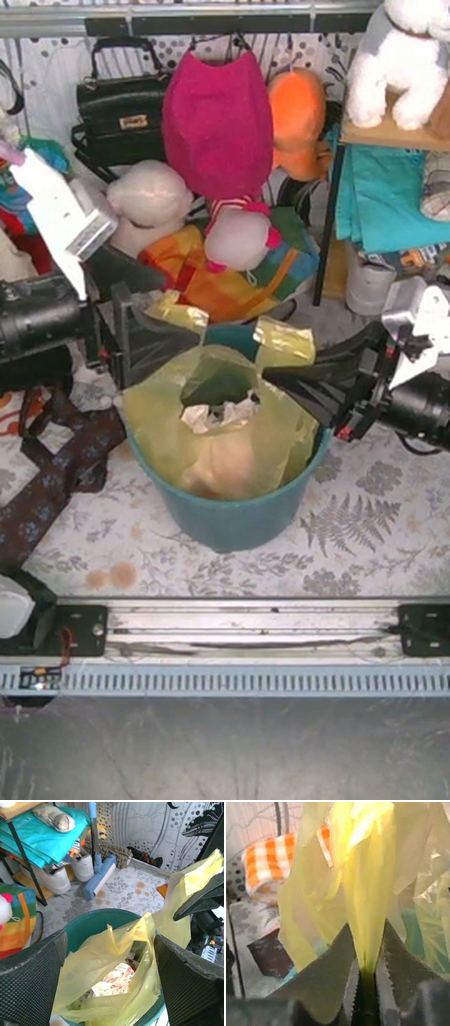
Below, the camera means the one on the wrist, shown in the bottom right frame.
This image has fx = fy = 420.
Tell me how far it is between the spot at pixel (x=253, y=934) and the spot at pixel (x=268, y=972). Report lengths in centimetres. 10.9 centimetres
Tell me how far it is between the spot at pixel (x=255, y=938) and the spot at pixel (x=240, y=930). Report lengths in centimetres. 4.1 centimetres
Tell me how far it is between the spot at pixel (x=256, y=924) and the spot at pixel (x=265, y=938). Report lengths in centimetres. 8.9 centimetres
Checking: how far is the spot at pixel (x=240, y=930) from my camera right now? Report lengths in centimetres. 77.1 centimetres
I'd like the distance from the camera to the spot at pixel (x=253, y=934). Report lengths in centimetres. 75.9 centimetres
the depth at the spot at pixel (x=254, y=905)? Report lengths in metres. 0.815 metres
